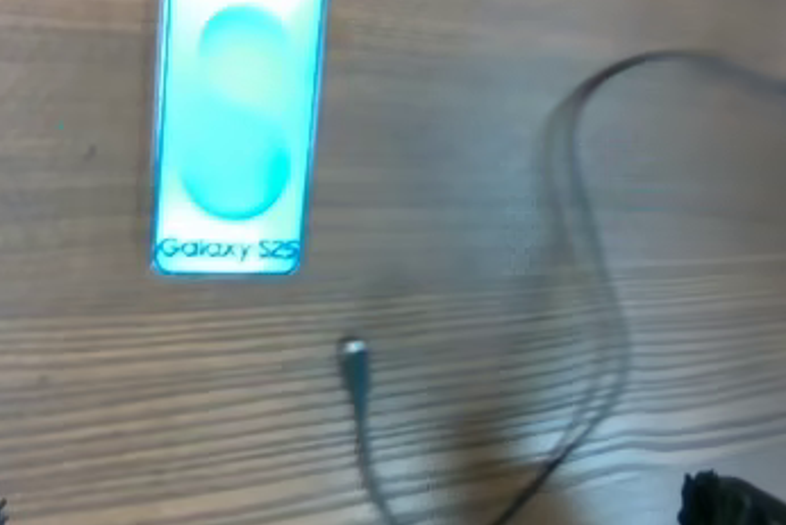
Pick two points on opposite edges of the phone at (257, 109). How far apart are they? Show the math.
Actual span ~ 7.1 cm
Endpoints: (155, 100), (314, 115)
Span in pixels = sqrt((314 - 155)**2 + (115 - 100)**2) = 160 px
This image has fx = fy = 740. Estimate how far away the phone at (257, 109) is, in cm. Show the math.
Distance = focal length * actual span / span in pixels = 740 * 7.1 / 160 = 32.8 cm
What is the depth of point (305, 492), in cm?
39.0
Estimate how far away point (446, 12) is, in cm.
36.4
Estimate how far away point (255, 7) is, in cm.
32.0
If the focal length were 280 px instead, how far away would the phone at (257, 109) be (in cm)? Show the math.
Distance = focal length * actual span / span in pixels = 280 * 7.1 / 160 = 12.4 cm
